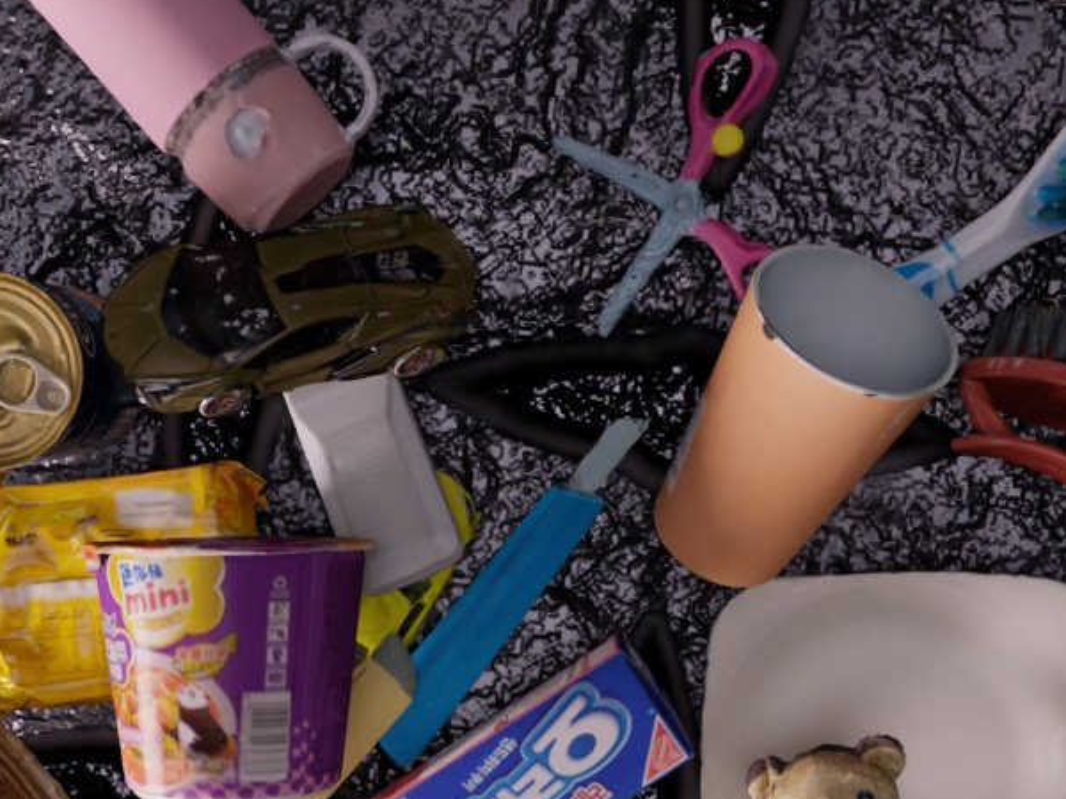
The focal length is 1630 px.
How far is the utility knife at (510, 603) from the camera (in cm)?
69.5
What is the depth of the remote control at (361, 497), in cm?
68.2
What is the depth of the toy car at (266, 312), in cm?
65.3
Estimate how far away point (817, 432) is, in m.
0.581
